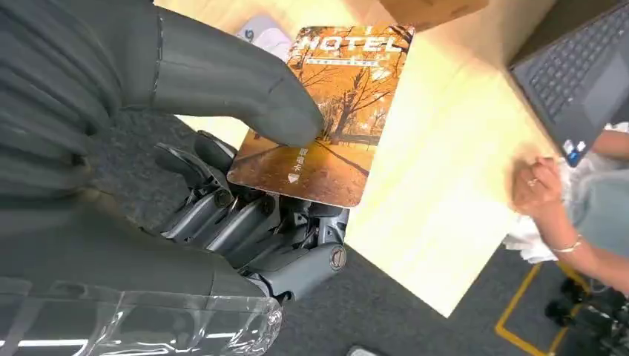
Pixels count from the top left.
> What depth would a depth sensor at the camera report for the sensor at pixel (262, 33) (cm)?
Roughly 34.1 cm from the viewpoint.
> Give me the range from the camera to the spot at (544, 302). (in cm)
Looks like 188.8 cm.
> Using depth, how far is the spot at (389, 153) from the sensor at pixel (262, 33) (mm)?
It comes to 237 mm.
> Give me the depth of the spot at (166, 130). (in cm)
Approximately 107.1 cm.
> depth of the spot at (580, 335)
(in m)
Approximately 2.017 m.
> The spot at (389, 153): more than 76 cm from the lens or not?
nope
